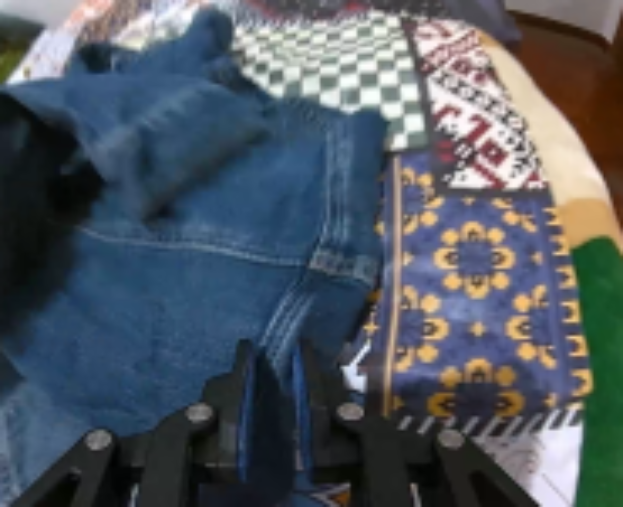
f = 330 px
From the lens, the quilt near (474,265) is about 15.3 cm away.
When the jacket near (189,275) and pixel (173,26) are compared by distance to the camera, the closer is the jacket near (189,275).
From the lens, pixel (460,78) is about 20.7 cm away.
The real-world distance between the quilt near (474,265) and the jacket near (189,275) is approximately 14.5 cm.
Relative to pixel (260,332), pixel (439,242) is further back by 2.4 cm.
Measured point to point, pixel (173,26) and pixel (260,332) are 36.1 cm apart.
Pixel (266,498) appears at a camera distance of 10.7 cm.
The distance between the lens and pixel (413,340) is 14.7 cm.
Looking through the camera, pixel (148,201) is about 17.3 cm away.
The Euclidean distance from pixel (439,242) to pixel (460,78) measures 14.0 cm.
